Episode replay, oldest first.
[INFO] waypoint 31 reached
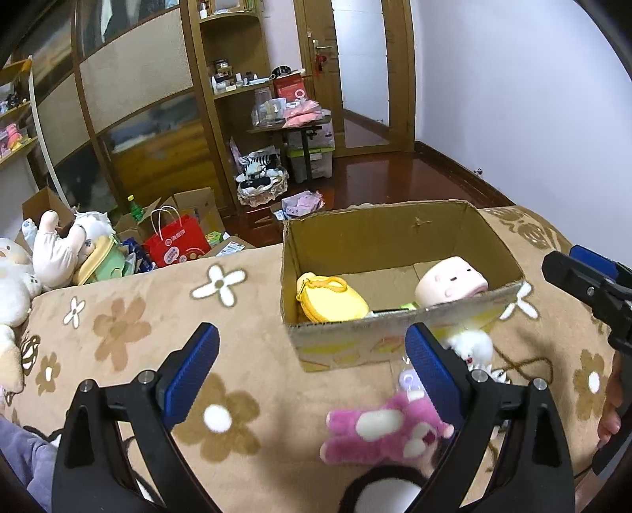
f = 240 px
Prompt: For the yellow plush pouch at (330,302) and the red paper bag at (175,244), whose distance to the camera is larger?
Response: The red paper bag is the more distant one.

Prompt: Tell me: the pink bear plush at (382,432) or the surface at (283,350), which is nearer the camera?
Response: It looks like the pink bear plush at (382,432) is nearer.

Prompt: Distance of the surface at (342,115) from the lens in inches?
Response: About 64.1 in from the camera.

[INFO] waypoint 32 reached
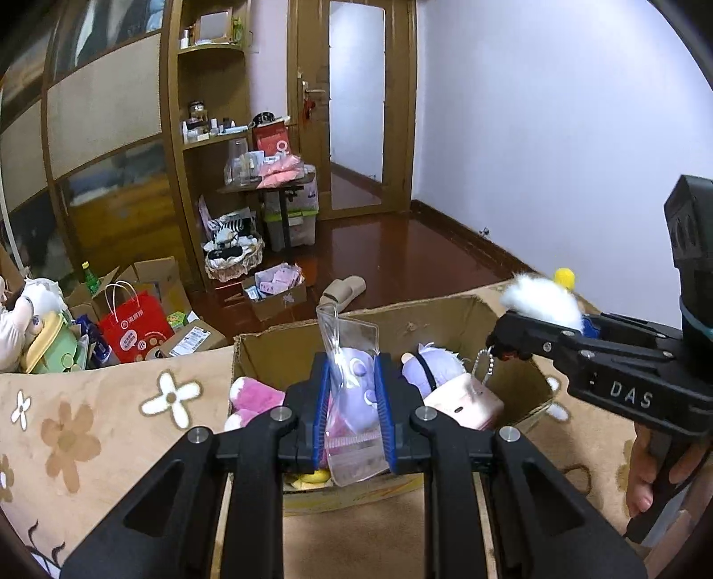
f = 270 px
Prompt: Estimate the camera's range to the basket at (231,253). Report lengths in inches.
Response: 42.2 in from the camera.

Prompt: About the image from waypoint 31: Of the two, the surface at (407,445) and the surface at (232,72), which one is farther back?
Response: The surface at (232,72), by depth.

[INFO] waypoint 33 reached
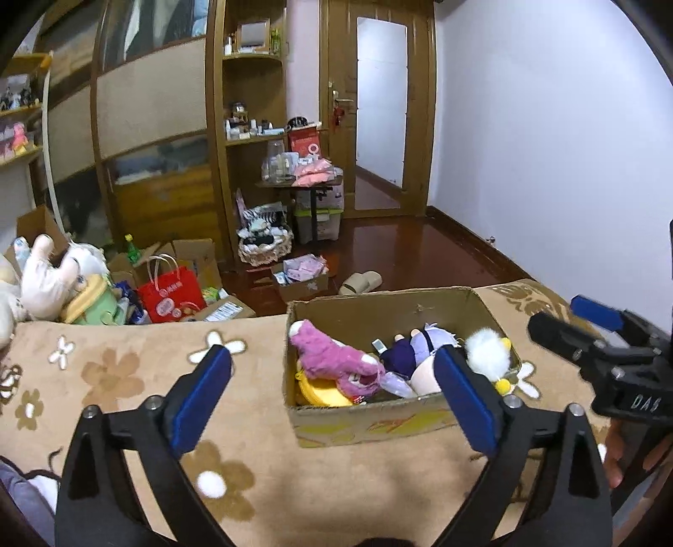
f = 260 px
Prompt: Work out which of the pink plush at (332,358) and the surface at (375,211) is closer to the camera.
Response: It looks like the pink plush at (332,358) is nearer.

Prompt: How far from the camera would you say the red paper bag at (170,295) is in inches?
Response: The depth is 31.3 in.

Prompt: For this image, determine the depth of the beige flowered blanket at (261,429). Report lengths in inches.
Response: Roughly 10.3 in from the viewpoint.

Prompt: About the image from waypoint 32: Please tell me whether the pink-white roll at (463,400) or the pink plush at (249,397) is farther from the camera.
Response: The pink-white roll.

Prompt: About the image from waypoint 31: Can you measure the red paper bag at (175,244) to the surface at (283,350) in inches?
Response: 29.4 in

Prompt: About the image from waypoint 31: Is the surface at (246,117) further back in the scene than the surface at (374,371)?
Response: yes

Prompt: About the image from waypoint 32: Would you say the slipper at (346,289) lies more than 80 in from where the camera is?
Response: no

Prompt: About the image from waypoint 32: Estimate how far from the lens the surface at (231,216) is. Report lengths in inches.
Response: The surface at (231,216) sits about 46.0 in away.

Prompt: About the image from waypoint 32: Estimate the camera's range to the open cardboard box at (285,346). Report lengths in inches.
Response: Looks like 9.7 in.

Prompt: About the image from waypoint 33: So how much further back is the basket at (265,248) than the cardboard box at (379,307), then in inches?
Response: 33.8 in more distance.

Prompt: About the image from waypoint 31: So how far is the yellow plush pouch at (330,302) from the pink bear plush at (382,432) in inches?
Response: Somewhere around 5.7 in.

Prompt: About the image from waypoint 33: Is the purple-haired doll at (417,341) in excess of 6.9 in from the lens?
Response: yes

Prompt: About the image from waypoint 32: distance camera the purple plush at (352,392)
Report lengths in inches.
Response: 4.5 in from the camera.

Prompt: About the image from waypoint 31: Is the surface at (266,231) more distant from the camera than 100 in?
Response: no

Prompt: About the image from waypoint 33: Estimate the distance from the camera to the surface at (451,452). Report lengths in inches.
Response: Depth: 8.9 in.

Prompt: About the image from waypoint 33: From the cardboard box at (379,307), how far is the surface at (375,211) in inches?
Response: Just about 72.6 in.

